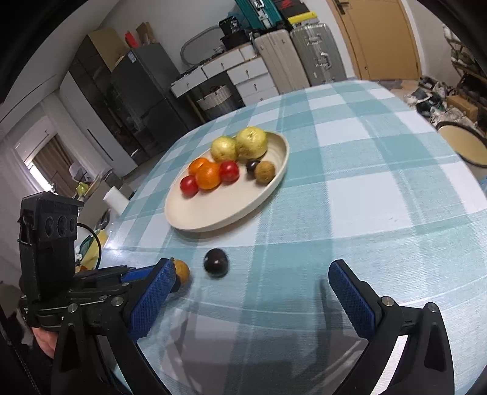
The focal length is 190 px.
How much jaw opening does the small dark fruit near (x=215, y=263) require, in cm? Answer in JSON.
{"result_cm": 2.4}
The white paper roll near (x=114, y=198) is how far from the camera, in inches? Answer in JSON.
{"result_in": 23.9}
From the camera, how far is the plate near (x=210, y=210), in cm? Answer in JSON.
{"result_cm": 25.4}
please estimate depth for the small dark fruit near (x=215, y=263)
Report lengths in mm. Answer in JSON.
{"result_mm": 170}
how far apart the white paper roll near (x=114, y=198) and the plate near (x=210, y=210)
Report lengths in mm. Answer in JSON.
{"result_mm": 618}
